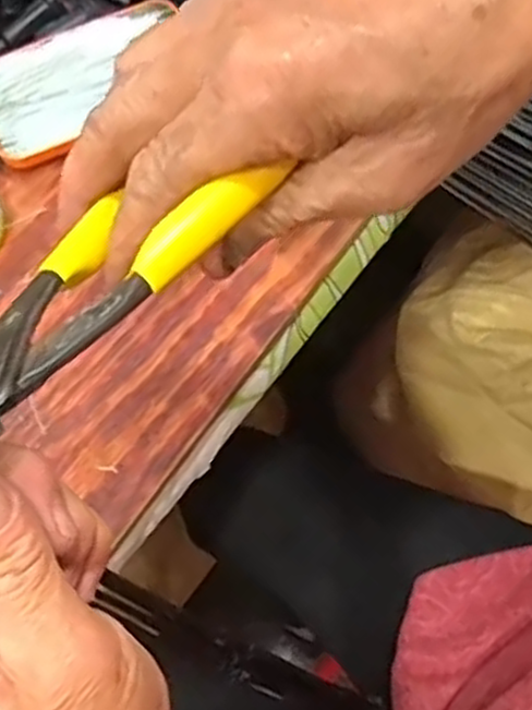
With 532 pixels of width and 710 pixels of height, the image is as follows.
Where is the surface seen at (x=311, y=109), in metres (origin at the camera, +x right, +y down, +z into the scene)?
(0.011, -0.060, 0.207)

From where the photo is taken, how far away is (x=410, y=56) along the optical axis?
0.668ft

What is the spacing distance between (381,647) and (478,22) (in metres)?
0.539

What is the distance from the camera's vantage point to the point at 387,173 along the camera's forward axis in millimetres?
224

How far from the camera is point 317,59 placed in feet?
0.664

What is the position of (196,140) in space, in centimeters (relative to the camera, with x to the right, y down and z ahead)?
(-1.8, -5.5, 21.4)

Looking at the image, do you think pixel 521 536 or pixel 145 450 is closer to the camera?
pixel 145 450

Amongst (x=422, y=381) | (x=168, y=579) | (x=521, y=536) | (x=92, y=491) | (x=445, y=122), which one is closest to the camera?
(x=445, y=122)

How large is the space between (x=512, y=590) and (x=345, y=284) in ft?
0.813

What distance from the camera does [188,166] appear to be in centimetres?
21.8

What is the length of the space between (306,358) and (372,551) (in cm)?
51.3

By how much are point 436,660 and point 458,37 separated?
17.45 inches

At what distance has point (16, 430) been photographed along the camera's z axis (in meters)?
0.474

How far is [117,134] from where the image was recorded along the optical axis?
0.245 m

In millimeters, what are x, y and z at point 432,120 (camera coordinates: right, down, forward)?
(43, -60, 214)

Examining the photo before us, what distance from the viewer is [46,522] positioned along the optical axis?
0.221m

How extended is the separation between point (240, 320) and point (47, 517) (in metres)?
0.286

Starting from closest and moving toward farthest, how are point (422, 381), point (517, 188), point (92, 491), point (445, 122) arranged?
point (445, 122) < point (92, 491) < point (517, 188) < point (422, 381)

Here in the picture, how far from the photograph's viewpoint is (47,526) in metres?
0.221

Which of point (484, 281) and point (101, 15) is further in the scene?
point (484, 281)

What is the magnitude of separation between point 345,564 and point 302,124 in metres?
0.503

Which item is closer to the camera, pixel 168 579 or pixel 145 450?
pixel 145 450

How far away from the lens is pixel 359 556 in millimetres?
650
